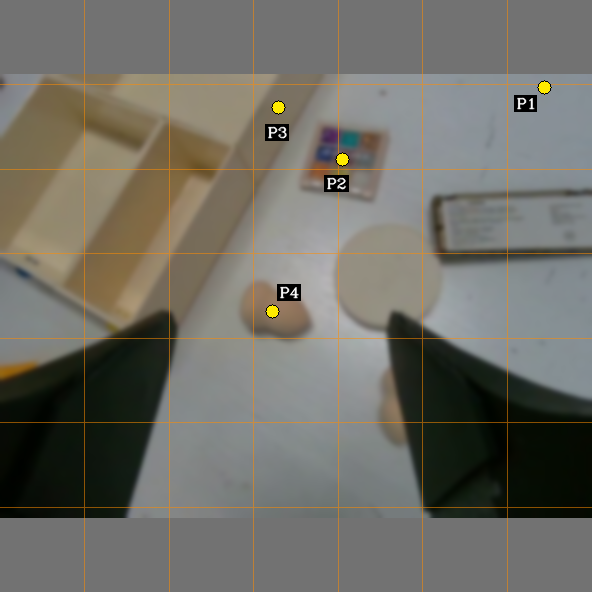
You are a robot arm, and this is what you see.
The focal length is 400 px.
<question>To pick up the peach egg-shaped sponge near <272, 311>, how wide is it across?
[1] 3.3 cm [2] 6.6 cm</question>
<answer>1</answer>
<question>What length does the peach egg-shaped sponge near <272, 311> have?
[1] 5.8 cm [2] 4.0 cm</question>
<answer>1</answer>
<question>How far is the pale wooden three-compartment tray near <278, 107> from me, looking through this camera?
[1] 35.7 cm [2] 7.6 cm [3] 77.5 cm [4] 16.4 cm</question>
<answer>1</answer>
